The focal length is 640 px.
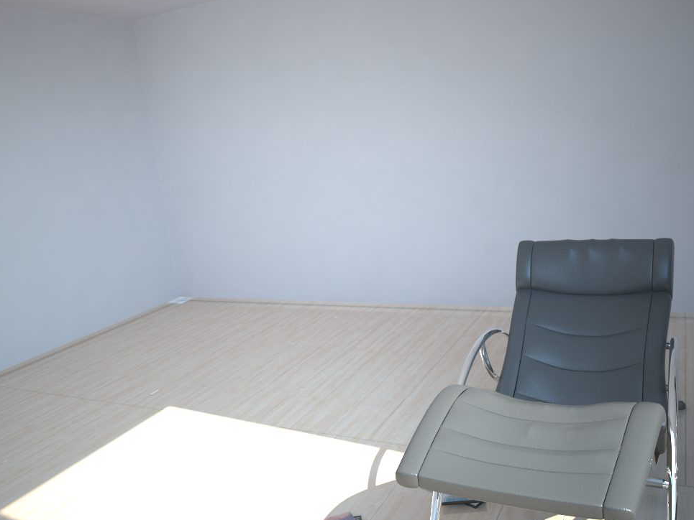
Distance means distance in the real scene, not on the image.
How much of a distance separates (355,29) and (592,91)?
199 cm

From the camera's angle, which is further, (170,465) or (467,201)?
(467,201)

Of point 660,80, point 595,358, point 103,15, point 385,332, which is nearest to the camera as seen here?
point 595,358

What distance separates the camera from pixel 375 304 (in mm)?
5882

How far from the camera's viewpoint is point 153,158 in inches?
261

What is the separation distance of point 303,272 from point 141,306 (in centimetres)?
174

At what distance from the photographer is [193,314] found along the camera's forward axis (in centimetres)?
636

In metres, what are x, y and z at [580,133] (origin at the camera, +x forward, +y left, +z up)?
(4.74, -1.74, 0.94)

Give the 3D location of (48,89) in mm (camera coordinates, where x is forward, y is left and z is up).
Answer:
(5539, 2607, 1492)

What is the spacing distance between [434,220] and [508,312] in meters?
0.98

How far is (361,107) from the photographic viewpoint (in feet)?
18.0

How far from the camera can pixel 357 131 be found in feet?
18.3

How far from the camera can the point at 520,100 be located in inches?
192

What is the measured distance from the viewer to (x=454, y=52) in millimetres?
5025

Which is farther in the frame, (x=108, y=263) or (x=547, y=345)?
(x=108, y=263)

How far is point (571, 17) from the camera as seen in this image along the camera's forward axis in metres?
4.59

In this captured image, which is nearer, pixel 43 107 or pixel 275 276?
pixel 43 107

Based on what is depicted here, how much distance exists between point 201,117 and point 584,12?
11.8 feet

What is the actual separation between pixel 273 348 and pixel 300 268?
4.19ft

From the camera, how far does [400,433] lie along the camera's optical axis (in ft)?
11.4

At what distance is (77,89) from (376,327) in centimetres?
348

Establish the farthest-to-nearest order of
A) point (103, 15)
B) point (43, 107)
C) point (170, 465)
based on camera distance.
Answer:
point (103, 15) → point (43, 107) → point (170, 465)

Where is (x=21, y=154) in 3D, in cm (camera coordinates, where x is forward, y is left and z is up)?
(531, 272, 88)
